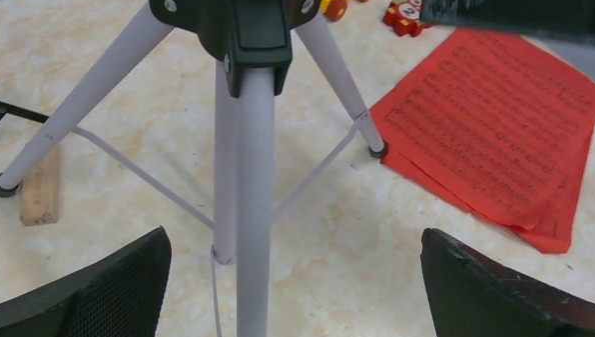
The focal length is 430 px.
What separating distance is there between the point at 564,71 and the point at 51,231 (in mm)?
630

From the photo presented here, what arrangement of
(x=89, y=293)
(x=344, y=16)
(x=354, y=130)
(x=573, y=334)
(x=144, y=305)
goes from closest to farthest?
(x=573, y=334) < (x=89, y=293) < (x=144, y=305) < (x=354, y=130) < (x=344, y=16)

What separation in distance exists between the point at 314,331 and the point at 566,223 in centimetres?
29.2

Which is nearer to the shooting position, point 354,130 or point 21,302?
point 21,302

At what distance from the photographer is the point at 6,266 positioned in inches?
13.15

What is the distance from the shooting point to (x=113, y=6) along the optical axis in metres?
0.507

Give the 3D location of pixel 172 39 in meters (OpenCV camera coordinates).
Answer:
(-0.143, -0.146, 0.495)

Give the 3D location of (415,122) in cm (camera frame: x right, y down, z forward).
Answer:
(13.3, -5.1, 48.6)

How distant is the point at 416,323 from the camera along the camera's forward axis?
36.6cm

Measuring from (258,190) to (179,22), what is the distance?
0.215 feet

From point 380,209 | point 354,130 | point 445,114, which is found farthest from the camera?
point 445,114

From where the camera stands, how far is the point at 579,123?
528 mm

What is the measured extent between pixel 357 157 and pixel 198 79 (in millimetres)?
191

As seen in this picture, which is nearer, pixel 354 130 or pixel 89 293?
pixel 89 293

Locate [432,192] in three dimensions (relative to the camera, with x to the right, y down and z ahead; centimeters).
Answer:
(13.8, 2.5, 44.0)

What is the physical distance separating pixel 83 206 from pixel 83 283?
31.1 cm

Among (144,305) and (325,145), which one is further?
(325,145)

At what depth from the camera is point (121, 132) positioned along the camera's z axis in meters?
0.418

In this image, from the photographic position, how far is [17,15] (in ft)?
1.556

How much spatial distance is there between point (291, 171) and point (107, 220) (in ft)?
0.568

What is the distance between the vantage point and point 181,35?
0.500m

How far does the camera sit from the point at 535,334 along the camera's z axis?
0.079m

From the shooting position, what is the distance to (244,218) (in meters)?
0.160
